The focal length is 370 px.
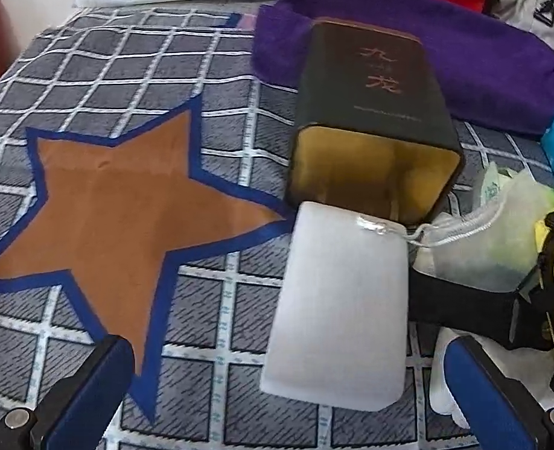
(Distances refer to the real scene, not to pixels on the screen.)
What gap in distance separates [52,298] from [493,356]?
0.207 metres

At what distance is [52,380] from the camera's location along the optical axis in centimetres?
13.1

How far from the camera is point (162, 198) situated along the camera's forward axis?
0.628 feet

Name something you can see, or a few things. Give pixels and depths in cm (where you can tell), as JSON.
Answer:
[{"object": "mesh drawstring bag", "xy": [478, 236]}, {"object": "white foam block", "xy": [336, 302], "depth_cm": 13.3}, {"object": "dark tin", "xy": [372, 122], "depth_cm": 15.1}]

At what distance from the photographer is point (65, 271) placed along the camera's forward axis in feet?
0.531

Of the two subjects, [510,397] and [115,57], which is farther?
[115,57]

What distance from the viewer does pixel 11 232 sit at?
169 mm

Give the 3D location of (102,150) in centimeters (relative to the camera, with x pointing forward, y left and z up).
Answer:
(20.8, 10.8, 4.6)

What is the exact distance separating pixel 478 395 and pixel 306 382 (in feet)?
0.196

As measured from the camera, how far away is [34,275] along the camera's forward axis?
6.22 inches

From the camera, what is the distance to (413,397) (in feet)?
0.463

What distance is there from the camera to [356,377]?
120 mm

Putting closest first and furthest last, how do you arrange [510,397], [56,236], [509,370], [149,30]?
[510,397] < [509,370] < [56,236] < [149,30]

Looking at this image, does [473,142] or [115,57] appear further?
[115,57]

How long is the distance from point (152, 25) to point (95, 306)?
0.276m

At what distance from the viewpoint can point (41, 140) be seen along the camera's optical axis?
0.208 meters

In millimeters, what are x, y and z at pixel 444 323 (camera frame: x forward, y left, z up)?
(148, -74, -43)

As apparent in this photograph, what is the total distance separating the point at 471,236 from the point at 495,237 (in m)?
0.013
